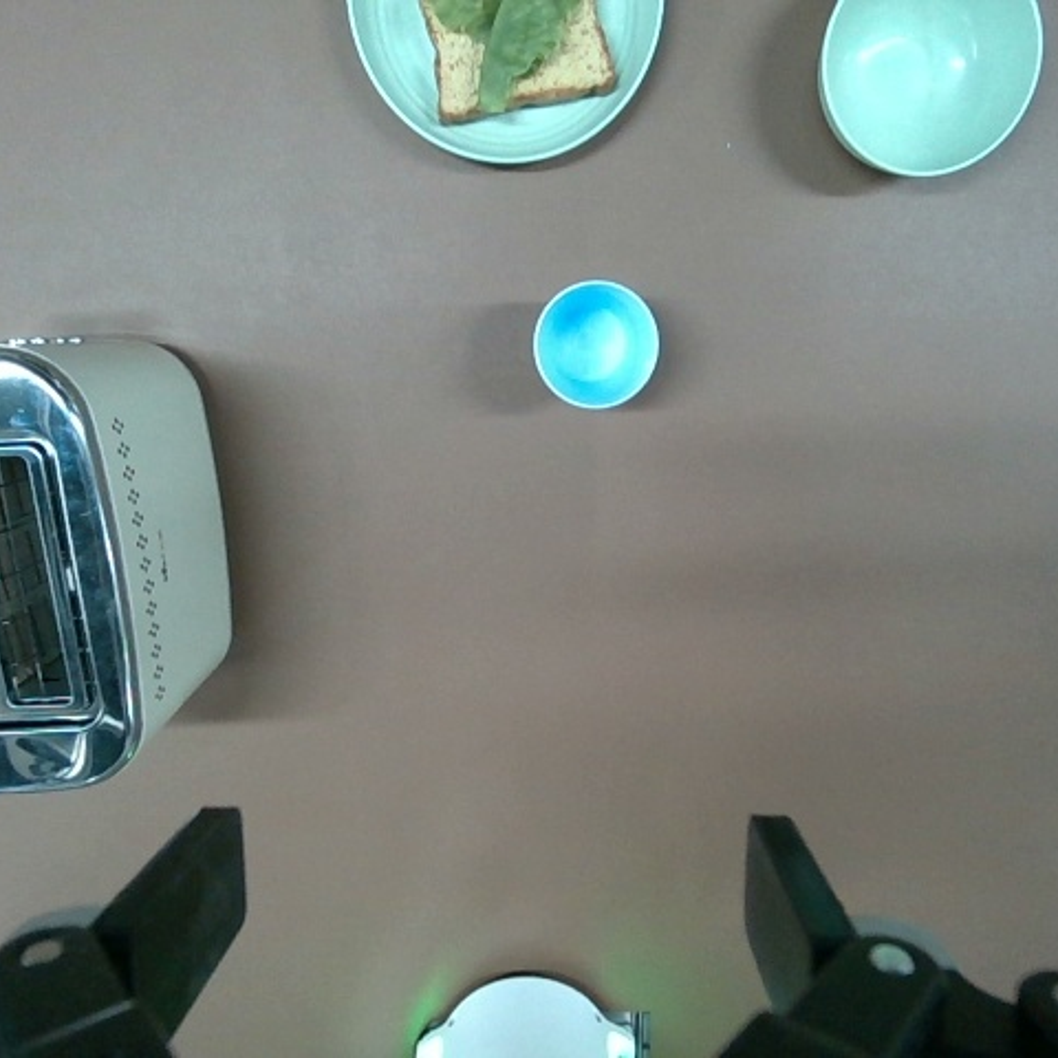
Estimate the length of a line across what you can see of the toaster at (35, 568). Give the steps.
Physical size ≈ 24.8 cm
Edges: (15, 341), (55, 786)
Size in the image = √((55 - 15)² + (786 - 341)²) = 447 px
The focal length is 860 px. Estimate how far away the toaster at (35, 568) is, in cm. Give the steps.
Depth = focal length · physical size / size in the image = 860 · 24.8 / 447 = 47.7 cm
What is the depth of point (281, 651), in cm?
65.5
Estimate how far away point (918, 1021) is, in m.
0.094
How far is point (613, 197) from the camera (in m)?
0.582
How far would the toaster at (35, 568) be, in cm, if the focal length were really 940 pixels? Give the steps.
Depth = focal length · physical size / size in the image = 940 · 24.8 / 447 = 52.2 cm
